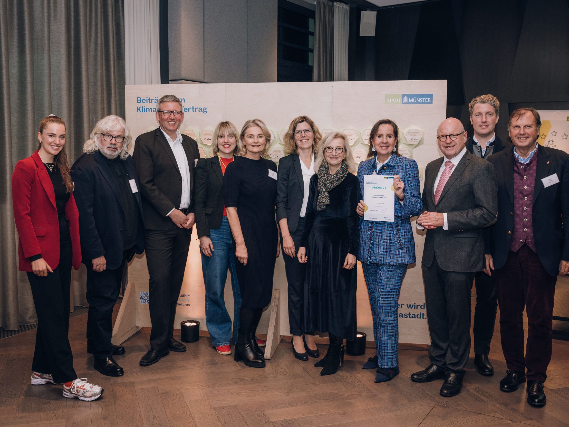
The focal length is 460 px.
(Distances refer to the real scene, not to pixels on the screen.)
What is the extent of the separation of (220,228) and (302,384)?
1.21 m

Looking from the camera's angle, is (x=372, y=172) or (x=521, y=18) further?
(x=521, y=18)

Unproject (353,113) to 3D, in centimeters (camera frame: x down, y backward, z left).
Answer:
(-77, -351, -52)

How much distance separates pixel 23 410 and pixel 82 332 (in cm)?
136

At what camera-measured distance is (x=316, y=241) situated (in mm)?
3027

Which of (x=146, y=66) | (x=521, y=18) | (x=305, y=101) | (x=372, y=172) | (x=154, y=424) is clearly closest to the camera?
(x=154, y=424)

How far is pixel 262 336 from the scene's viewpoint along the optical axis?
394 centimetres

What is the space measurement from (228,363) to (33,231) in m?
1.58

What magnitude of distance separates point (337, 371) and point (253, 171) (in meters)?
1.51

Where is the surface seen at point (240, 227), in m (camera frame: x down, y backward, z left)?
(0.10, -3.20, 0.31)

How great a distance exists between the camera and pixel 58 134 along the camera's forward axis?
8.79ft

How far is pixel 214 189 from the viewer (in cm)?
332

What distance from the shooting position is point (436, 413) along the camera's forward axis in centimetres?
262

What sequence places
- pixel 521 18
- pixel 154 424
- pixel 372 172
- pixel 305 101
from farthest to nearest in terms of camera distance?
1. pixel 521 18
2. pixel 305 101
3. pixel 372 172
4. pixel 154 424

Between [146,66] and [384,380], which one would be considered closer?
[384,380]

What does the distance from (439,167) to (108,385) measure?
2.52 meters

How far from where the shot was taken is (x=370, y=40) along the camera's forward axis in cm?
777

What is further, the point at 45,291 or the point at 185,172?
the point at 185,172

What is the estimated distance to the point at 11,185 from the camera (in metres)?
3.81

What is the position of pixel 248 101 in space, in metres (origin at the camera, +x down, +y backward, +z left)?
(-0.89, -3.64, 0.29)

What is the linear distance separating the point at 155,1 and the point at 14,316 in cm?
346

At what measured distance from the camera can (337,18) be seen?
25.2 feet

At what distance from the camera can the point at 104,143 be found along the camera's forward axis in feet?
9.85
